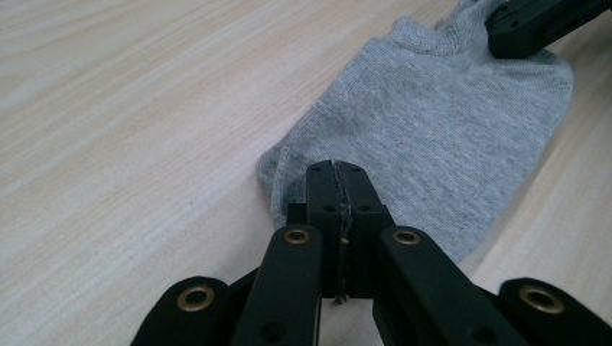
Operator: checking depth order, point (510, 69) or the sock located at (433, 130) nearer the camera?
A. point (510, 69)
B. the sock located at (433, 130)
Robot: B
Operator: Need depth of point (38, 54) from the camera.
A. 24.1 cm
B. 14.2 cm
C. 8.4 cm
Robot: B
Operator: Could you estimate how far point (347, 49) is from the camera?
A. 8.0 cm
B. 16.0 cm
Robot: B
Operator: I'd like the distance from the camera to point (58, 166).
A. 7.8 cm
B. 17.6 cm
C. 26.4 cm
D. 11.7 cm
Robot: D
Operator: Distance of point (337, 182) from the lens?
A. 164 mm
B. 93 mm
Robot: B
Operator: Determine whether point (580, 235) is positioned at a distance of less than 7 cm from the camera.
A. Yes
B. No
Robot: B
